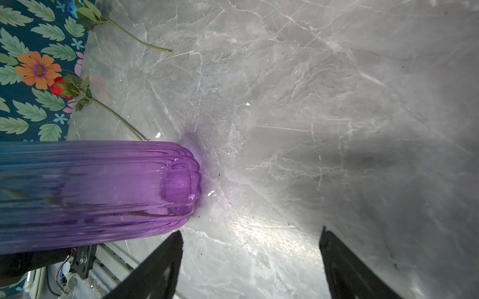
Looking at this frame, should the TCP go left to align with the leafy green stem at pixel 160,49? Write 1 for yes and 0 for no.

1

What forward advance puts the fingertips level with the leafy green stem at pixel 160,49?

I'd say 293 mm.

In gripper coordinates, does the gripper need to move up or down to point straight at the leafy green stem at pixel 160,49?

It's up.

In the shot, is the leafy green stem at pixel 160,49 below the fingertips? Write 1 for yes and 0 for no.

0.

